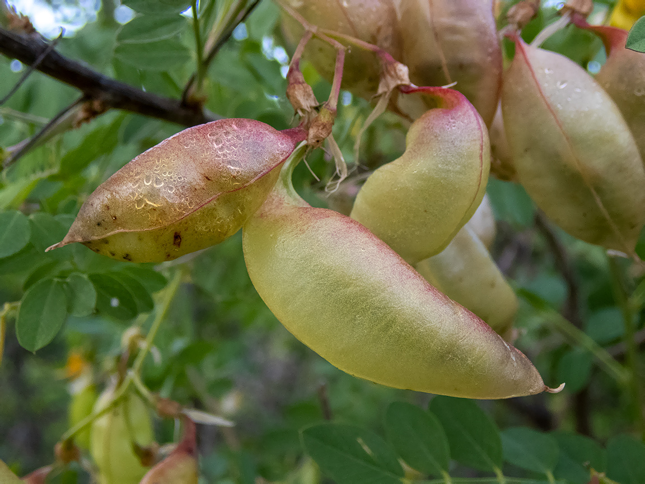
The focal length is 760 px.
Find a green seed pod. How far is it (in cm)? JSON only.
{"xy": [372, 305], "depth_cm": 12.3}
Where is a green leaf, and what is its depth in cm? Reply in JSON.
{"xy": [41, 313], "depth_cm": 18.2}
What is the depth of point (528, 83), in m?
0.156
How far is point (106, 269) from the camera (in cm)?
19.5
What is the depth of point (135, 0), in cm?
17.2
